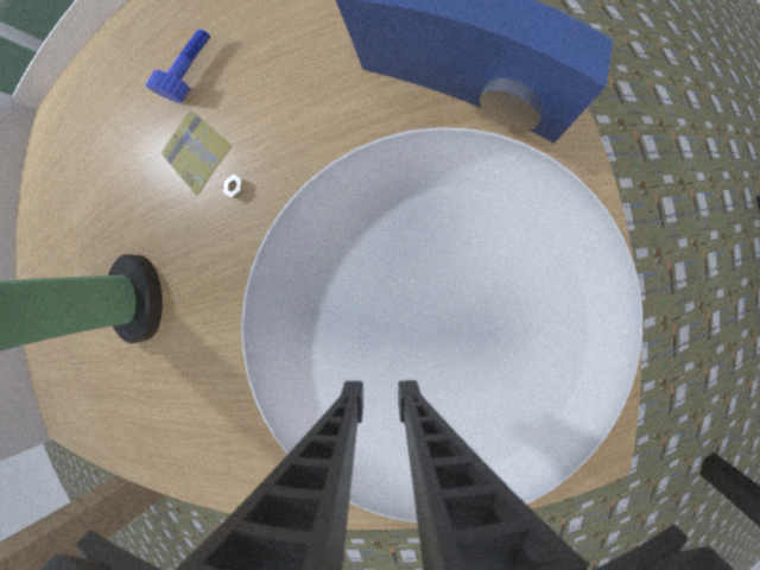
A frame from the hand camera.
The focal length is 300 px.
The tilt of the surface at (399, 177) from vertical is 60 deg.
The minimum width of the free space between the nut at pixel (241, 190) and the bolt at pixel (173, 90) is 12.4 cm.
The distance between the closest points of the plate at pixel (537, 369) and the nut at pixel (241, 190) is 6.0 cm.
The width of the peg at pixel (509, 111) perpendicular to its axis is 4.0 cm.
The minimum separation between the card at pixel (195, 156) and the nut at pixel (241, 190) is 2.6 cm.
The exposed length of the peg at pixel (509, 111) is 1.0 cm.
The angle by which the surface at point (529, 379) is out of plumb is 90 deg.
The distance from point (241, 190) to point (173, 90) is 14.4 cm.
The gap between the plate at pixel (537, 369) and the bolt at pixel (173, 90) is 19.4 cm.
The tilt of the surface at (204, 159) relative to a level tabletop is 0 deg.
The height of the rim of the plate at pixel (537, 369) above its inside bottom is 3.0 cm.
